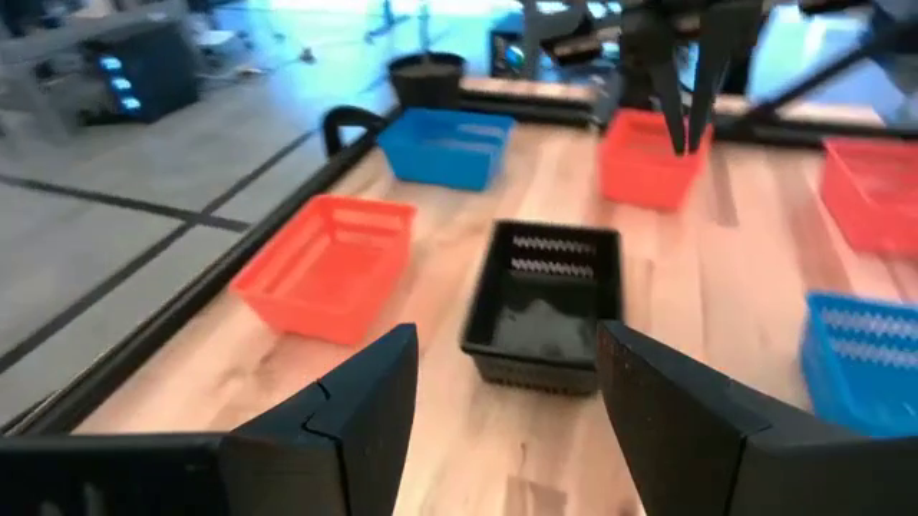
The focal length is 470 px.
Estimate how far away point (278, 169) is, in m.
2.422
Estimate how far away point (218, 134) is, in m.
2.798
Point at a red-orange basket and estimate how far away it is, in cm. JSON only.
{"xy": [649, 177], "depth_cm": 51.4}
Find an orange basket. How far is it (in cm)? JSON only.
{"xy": [317, 280], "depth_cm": 45.8}
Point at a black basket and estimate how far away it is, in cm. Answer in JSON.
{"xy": [550, 281], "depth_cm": 44.1}
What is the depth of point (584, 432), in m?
0.329
